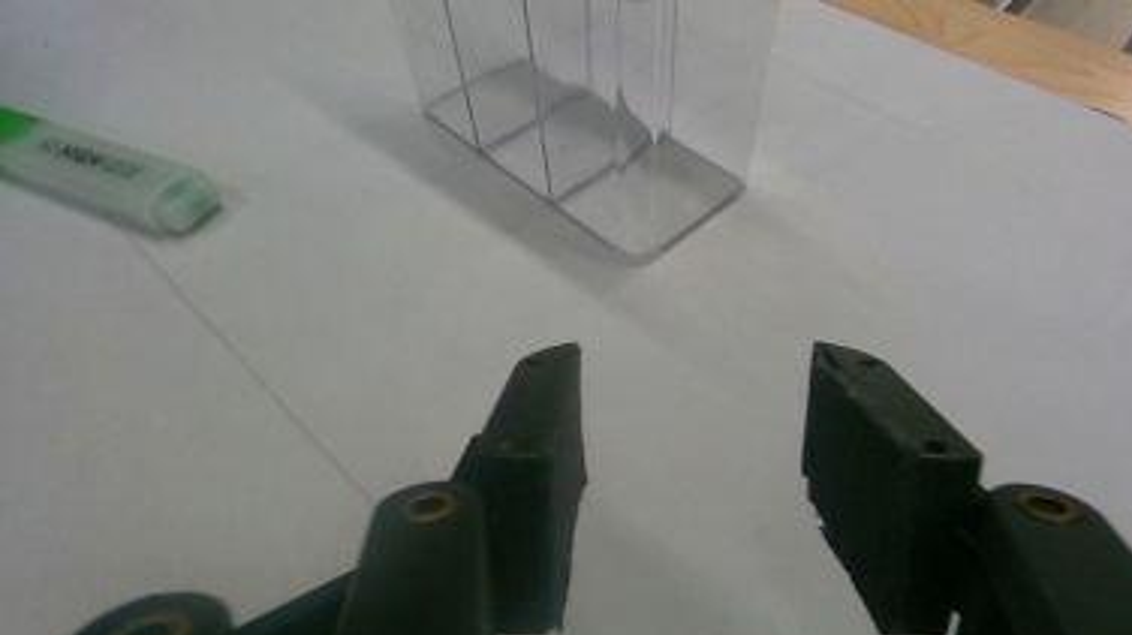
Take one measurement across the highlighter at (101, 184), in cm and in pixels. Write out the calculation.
True size ≈ 2.7 cm
Endpoints: (93, 210), (116, 141)
Size in the image = √((116 − 93)² + (210 − 141)²) = 73 px
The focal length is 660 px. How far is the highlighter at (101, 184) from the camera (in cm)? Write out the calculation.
Distance = focal length × true size ÷ size in the image = 660 × 2.7 ÷ 73 = 24.4 cm
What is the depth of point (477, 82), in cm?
22.1
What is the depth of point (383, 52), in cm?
29.3
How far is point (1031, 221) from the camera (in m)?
0.229
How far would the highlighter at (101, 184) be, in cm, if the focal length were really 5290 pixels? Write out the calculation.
Distance = focal length × true size ÷ size in the image = 5290 × 2.7 ÷ 73 = 195.7 cm
